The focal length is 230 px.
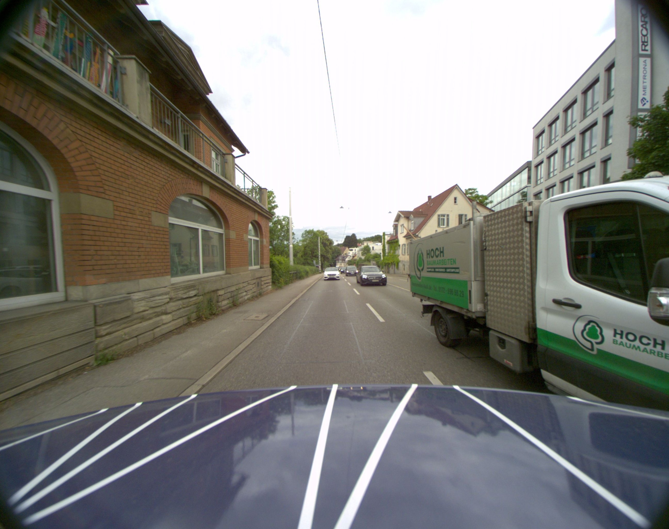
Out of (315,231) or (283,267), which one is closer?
(283,267)

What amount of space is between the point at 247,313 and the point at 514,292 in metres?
7.68

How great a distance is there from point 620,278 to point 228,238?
9345mm

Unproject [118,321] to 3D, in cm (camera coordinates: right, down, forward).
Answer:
(-374, 94, 405)

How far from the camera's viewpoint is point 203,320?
6.38 meters

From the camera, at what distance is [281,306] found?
9.68 m

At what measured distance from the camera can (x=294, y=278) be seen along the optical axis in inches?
824

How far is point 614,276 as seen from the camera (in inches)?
115

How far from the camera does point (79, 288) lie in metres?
3.52

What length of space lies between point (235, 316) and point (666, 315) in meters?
8.32

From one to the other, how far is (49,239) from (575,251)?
6.50 meters

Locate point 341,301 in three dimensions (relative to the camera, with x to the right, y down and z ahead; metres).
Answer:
(0.26, 1.58, 10.97)

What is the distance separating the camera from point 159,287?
5.10 m

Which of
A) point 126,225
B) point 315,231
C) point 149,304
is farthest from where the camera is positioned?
point 315,231

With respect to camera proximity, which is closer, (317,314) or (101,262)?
(101,262)

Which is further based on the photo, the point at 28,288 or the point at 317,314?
the point at 317,314

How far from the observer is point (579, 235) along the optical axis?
234 cm

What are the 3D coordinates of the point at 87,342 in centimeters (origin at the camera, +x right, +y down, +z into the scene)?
(-373, 112, 353)

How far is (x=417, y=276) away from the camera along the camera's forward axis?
5145mm

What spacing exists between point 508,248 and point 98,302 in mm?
5968

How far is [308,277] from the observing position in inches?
1317

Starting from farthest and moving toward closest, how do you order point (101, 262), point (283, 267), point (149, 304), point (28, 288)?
1. point (283, 267)
2. point (149, 304)
3. point (101, 262)
4. point (28, 288)

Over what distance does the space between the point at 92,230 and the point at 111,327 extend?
5.23 feet
